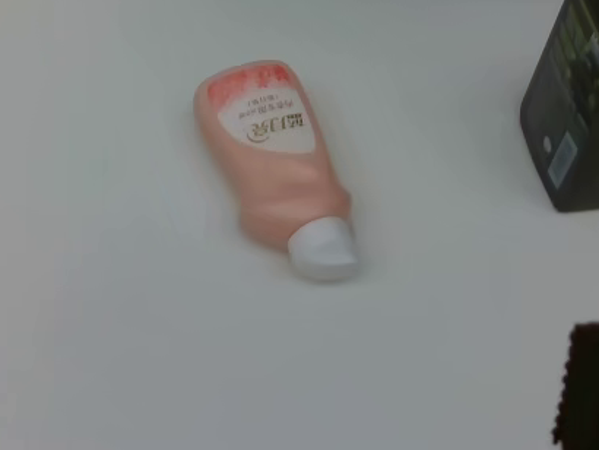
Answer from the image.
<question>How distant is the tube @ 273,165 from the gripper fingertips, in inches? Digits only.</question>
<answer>10.9</answer>
